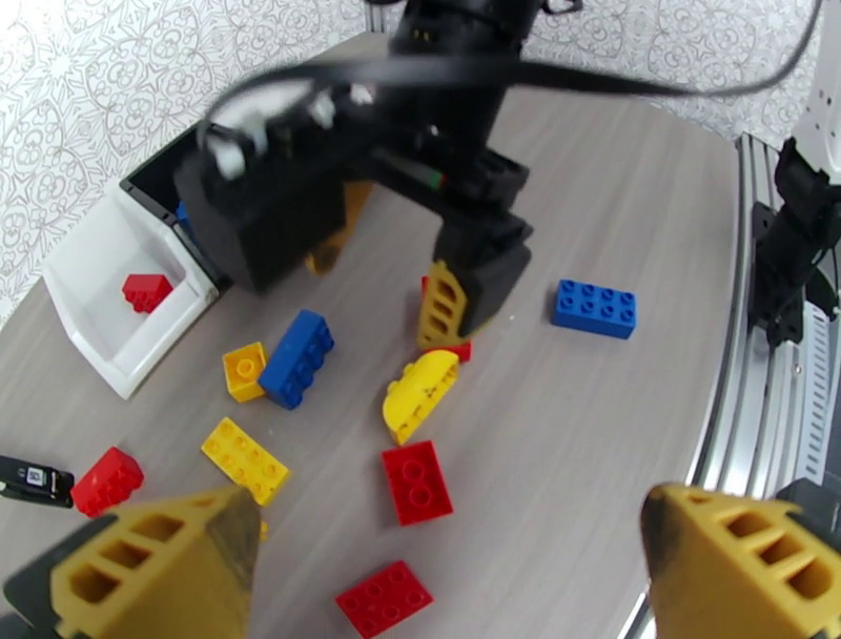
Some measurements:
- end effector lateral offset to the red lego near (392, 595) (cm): left by 3.0
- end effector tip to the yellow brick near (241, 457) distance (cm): 22.2
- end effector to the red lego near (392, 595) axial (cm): 4.7
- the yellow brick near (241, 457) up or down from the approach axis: down
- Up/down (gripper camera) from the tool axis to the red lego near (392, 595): down
